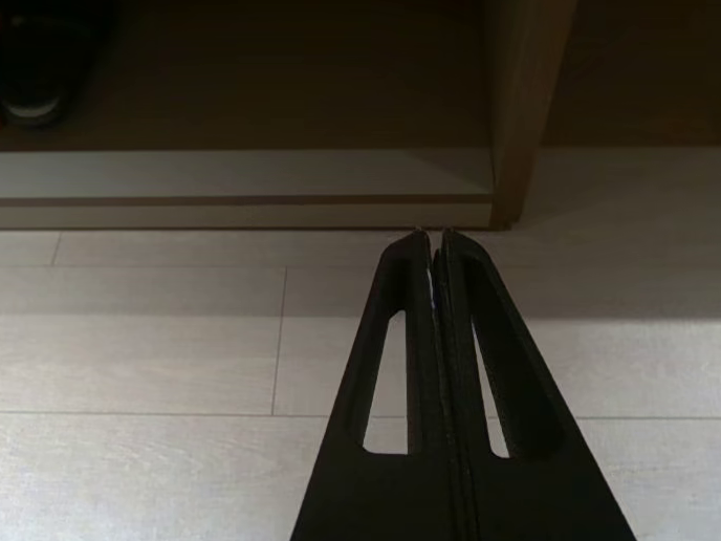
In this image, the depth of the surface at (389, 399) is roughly 74.5 centimeters.
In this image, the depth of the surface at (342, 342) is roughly 80.6 centimeters.
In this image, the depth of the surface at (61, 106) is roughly 87.6 centimeters.
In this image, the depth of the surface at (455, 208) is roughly 83.6 centimeters.
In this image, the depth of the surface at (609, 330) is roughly 79.5 centimeters.
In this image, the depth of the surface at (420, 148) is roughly 85.0 centimeters.
